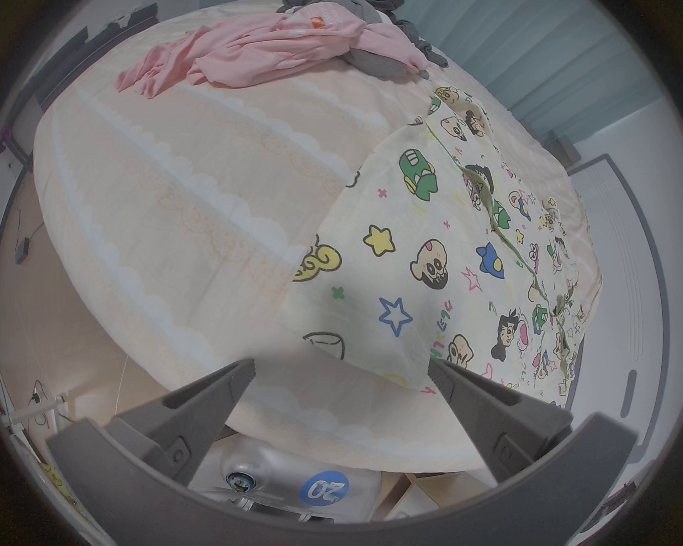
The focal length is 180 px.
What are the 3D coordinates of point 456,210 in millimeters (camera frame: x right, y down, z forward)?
(107, -58, 149)

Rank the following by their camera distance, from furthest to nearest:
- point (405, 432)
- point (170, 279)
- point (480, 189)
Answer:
1. point (480, 189)
2. point (405, 432)
3. point (170, 279)

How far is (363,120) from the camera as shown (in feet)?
0.48

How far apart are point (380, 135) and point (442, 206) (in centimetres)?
8.8

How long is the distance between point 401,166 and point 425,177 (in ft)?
0.09

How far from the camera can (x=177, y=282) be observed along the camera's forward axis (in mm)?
83

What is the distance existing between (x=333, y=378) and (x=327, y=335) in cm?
2.7

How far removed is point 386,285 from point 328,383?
7.0 cm

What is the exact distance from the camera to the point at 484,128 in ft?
0.64

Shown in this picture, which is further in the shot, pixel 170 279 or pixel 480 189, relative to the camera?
pixel 480 189

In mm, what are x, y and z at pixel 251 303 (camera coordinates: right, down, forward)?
(-49, 17, 94)

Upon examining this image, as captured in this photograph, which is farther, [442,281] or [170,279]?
[442,281]

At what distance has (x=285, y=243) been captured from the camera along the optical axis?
4.17 inches

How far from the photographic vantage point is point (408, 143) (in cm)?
13.9

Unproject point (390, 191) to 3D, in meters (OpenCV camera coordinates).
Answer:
(0.036, -0.060, 0.125)

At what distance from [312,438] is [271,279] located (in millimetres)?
104

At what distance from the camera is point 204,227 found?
93 millimetres

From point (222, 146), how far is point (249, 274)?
0.10 m

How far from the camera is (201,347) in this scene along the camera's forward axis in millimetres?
82

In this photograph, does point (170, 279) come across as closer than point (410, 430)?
Yes

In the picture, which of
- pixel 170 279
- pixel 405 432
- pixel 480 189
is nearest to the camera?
pixel 170 279

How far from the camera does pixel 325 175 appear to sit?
12.3 cm

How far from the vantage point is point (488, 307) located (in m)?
0.14
